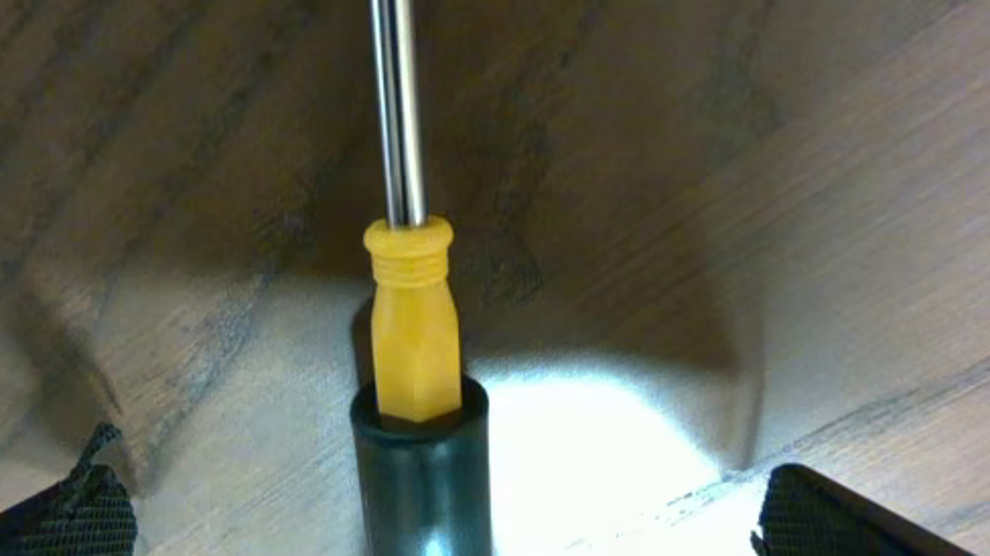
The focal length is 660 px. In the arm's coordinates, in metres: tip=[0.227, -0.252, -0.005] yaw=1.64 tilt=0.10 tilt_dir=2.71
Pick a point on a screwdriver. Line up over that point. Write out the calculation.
Screwdriver: pixel (420, 410)
Going straight down, the gripper lands at: (438, 520)
Gap right in the image ~ -0.002 m
Gap up in the image ~ 0.023 m
Image right, in the arm's axes = (cos(yaw), sin(yaw)) = (cos(1.64), sin(1.64)) = (-0.069, 0.998)
Image up, in the arm's axes = (-sin(yaw), cos(yaw)) = (-0.998, -0.069)
Move = gap right * image right + gap up * image up = -0.002 * (-0.069, 0.998) + 0.023 * (-0.998, -0.069) = (-0.023, -0.004) m
New position = tip + move = (0.227, -0.252) + (-0.023, -0.004) = (0.204, -0.256) m
Length of the move = sqrt((-0.023)**2 + (-0.004)**2) = 0.023 m
Lined up already (within 0.02 m)? 0.023 >= 0.02, so no
